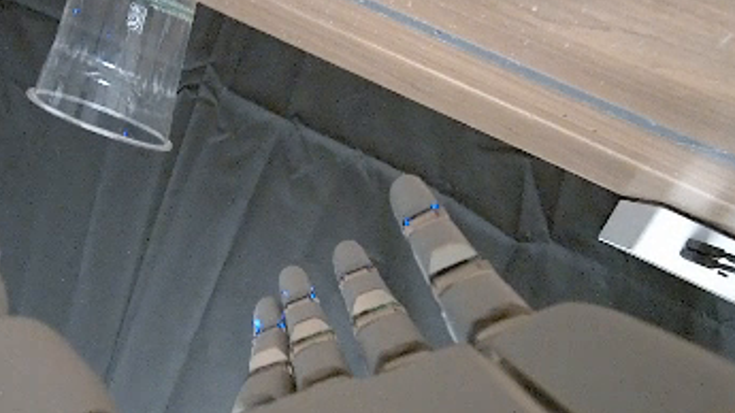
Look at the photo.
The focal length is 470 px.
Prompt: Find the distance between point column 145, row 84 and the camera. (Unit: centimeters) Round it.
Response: Close to 26cm.

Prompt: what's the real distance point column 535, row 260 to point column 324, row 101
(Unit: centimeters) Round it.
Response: Close to 28cm.

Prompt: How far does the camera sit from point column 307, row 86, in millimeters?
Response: It's about 553mm away.

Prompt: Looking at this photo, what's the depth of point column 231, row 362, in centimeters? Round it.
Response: Close to 58cm.

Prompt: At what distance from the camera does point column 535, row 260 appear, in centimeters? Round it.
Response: Depth: 57cm.

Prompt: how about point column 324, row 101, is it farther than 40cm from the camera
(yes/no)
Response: Yes.

